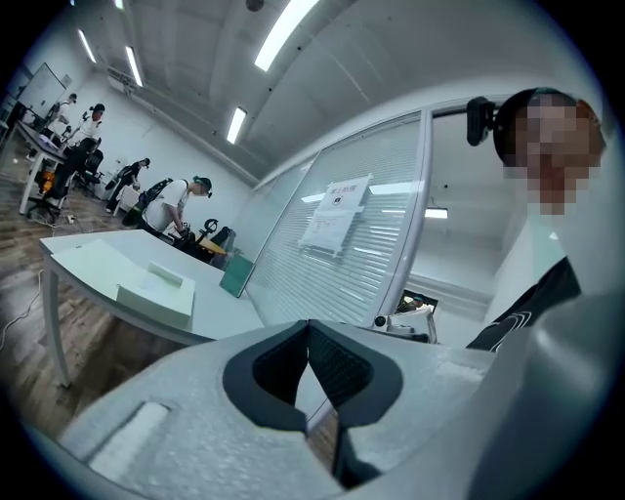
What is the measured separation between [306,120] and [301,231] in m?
2.952

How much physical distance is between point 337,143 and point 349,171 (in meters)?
0.683

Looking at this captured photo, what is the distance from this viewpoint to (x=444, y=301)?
2.175m

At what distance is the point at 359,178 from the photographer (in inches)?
32.17

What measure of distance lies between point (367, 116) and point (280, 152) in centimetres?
310.9

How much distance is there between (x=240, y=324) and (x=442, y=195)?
351.5 centimetres

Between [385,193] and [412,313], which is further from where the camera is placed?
[385,193]

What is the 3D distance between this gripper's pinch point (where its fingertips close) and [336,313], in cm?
48.1

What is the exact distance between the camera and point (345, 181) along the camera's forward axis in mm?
927

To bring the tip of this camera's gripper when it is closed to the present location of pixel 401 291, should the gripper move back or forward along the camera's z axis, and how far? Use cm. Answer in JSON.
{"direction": "forward", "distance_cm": 31.5}

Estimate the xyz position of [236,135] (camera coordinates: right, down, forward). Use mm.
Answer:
(-1623, -2501, 2573)

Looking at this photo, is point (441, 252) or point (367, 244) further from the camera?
point (441, 252)

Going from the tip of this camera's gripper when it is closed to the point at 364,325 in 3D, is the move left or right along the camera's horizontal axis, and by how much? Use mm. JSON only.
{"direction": "right", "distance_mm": 167}

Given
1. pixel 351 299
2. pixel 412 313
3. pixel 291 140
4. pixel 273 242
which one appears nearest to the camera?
pixel 412 313

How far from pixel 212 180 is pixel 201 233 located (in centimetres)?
167.1

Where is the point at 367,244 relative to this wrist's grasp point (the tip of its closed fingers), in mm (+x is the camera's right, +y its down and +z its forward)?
(227, -70, 474)

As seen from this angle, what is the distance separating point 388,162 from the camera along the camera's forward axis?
2.334 feet

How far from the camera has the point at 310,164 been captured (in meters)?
1.598

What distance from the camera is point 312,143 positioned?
2.115 m

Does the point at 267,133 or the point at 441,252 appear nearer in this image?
the point at 441,252

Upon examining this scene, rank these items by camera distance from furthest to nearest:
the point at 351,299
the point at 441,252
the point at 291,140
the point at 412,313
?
1. the point at 291,140
2. the point at 441,252
3. the point at 351,299
4. the point at 412,313

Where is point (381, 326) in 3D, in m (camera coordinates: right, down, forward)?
(0.116, 0.128, 0.212)

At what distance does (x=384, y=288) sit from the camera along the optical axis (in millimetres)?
448

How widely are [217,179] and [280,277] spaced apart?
15.192 ft

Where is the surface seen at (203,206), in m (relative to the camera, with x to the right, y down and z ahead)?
(-3.147, -1.240, 3.702)

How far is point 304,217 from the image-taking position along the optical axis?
1.067m

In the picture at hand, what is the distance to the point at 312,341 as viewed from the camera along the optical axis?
96mm
